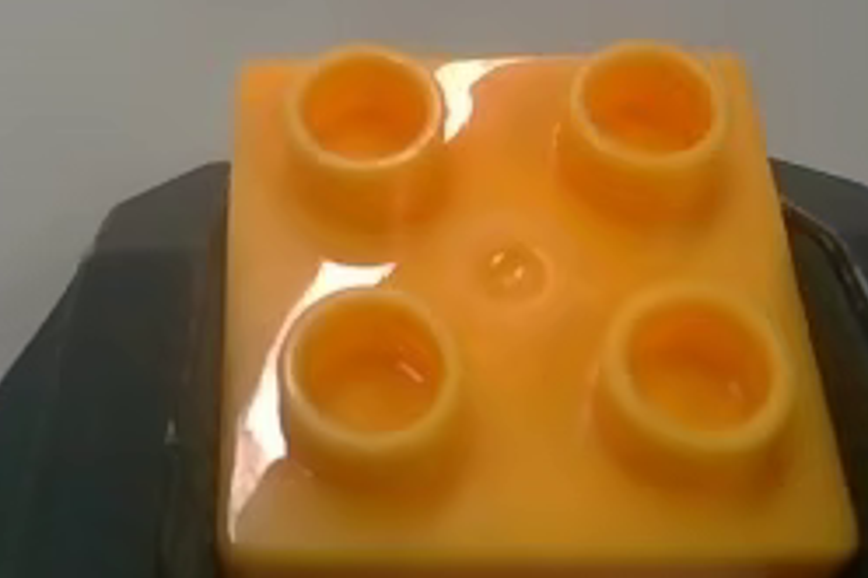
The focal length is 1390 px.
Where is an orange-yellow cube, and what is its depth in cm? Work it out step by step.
Location: (540, 495)
Endpoints: (229, 392), (820, 392)
Size in pixels = 820 - 229 = 591 px
Real size: about 3.1 cm
Distance = focal length * real size / size in pixels = 1390 * 3.1 / 591 = 7.3 cm
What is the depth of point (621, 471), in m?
0.07
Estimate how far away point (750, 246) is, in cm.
7.6
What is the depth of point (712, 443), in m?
0.07
